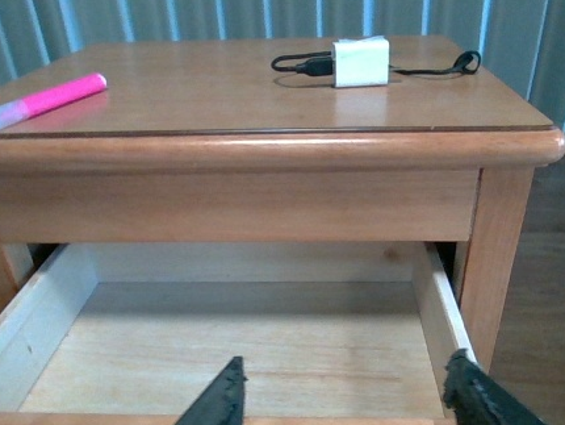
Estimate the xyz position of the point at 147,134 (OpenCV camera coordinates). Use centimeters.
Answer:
(-9.3, -5.3, 37.0)

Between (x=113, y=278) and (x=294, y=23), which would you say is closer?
(x=113, y=278)

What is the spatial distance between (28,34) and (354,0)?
0.98m

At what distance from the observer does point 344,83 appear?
45.8 centimetres

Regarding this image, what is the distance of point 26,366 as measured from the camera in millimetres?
417

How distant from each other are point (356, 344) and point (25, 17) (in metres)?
1.57

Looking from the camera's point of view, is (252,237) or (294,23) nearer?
(252,237)

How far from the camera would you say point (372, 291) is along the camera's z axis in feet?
1.72

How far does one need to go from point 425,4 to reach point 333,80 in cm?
123.6

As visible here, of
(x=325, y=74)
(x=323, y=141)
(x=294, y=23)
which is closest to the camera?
(x=323, y=141)

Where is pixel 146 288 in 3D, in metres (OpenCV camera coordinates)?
(-0.143, 0.081, 0.551)

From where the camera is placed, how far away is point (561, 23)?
1.58 metres

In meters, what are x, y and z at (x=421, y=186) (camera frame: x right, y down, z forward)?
(0.100, -0.019, 0.376)

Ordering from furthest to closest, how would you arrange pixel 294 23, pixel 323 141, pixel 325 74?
pixel 294 23, pixel 325 74, pixel 323 141

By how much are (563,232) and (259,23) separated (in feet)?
3.40

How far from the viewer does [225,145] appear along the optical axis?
14.16 inches

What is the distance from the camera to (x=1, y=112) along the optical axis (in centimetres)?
39.2

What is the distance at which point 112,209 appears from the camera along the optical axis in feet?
1.33

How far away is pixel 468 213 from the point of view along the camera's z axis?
0.39m

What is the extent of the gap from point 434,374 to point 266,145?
230 millimetres

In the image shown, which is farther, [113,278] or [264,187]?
[113,278]

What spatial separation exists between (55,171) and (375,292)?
1.023 feet

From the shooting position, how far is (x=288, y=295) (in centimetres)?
52.5
